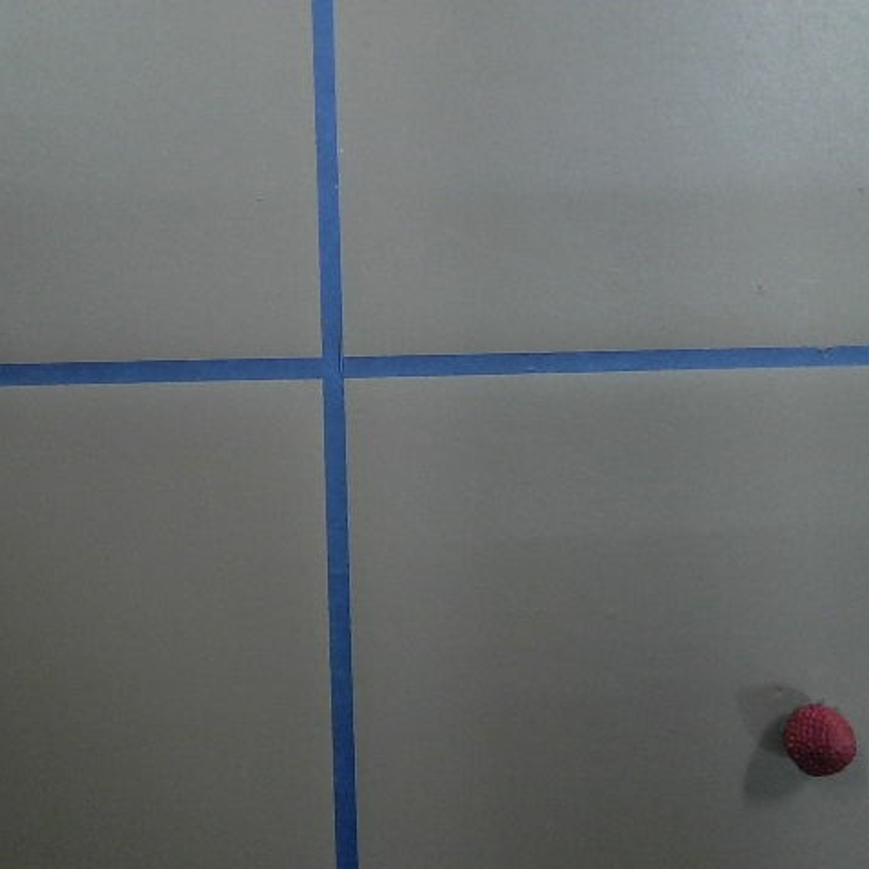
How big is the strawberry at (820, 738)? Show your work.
Real span ≈ 2.8 cm
Endpoints: (795, 760), (843, 719)
Apparent span = sqrt((843 - 795)^2 + (760 - 719)^2) = 63 px
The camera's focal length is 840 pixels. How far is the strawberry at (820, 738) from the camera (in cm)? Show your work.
Distance = focal length * real span / apparent span = 840 * 2.8 / 63 = 37.3 cm
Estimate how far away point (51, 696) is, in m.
0.372
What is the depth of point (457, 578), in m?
0.387
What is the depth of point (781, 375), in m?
0.403
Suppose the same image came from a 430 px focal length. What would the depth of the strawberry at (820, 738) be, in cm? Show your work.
Distance = focal length * real span / apparent span = 430 * 2.8 / 63 = 19.1 cm
